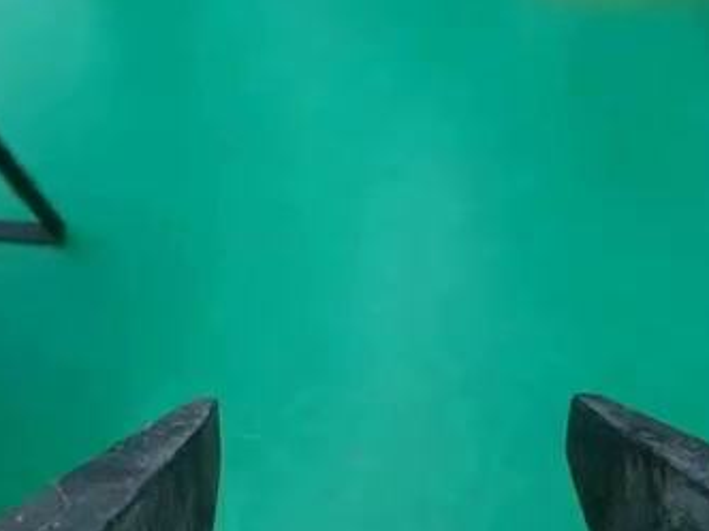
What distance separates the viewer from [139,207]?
1.098 ft

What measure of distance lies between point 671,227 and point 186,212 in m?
0.22

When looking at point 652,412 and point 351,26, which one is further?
point 351,26

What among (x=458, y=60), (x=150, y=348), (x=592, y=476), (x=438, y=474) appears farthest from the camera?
(x=458, y=60)

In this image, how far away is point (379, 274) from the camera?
0.30 metres

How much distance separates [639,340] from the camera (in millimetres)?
271

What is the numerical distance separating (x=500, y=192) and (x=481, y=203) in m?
0.01

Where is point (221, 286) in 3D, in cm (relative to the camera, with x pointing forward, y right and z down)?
(30.5, -5.9, 1.0)

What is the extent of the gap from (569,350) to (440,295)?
56 millimetres

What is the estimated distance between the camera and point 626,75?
34.9 centimetres

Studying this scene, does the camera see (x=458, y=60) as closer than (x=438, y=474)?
No

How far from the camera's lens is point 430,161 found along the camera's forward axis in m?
0.33

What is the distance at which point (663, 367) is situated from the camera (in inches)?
10.40

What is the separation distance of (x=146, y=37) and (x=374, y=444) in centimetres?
27.8

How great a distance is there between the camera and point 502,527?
9.34 inches

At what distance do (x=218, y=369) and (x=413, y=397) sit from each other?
8.1 centimetres

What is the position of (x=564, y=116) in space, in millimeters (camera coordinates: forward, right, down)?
(338, 100, -71)

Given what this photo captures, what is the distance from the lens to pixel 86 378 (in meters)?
0.29

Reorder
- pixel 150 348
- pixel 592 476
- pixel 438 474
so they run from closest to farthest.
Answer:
pixel 592 476 → pixel 438 474 → pixel 150 348

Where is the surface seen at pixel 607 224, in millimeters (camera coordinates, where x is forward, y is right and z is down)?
(302, 108, -17)

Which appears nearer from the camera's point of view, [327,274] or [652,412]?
[652,412]

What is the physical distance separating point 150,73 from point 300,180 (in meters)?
0.12

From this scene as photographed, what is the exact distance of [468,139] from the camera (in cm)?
33.7
